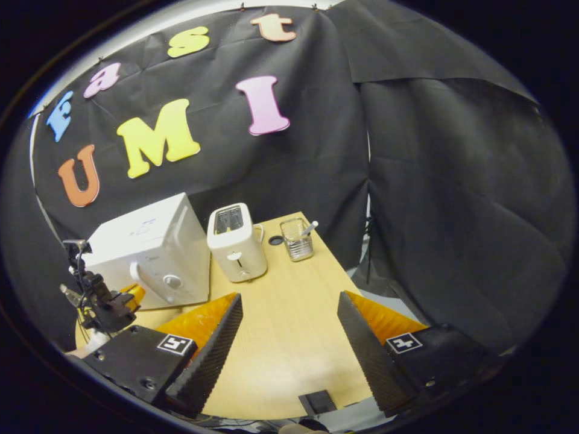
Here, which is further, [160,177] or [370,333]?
[160,177]

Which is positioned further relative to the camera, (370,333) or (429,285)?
(429,285)

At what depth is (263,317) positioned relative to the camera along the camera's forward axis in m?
0.407

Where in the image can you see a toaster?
[237,243]

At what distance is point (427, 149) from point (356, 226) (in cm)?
66.5

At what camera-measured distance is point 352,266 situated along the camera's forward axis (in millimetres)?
1245

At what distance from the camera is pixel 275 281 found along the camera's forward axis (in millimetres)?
517

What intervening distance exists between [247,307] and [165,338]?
43.5 cm

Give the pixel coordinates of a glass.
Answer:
(297, 240)

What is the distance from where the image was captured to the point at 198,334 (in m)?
0.075

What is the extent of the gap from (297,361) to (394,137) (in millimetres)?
885

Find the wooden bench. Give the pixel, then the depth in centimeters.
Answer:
(293, 349), 31.7 centimeters

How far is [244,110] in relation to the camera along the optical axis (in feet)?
2.153

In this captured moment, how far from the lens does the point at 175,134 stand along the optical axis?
0.631m

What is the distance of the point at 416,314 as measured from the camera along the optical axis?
838mm

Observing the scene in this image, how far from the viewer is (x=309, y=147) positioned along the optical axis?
31.28 inches

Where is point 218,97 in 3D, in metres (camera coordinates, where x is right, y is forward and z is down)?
(-0.286, 0.606, -0.559)

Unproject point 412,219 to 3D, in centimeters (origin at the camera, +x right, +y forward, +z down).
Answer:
(54.4, 72.7, 0.7)

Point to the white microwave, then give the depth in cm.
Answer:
(153, 251), 32.7 cm

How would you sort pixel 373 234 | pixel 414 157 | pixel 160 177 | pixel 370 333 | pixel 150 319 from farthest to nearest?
pixel 373 234
pixel 160 177
pixel 414 157
pixel 150 319
pixel 370 333

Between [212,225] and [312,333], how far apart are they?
43.2cm
